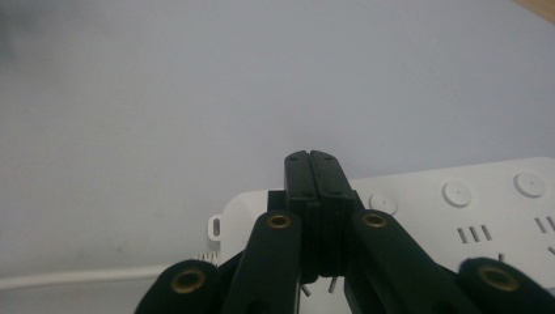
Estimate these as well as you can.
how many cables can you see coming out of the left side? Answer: just one
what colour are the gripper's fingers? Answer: the gripper's fingers are black.
For this image, determine the depth of the point at (53, 245). Report lengths in inches. Use a full sentence. Answer: Relative to the camera, the point at (53, 245) sits at a depth of 6.9 inches.
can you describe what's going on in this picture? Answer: a gripper with its two fingers closed together is reaching over a power strip. the strip has round caps and slots on it, with a cord running off to the left. the surface behind it is plain and mostly empty.
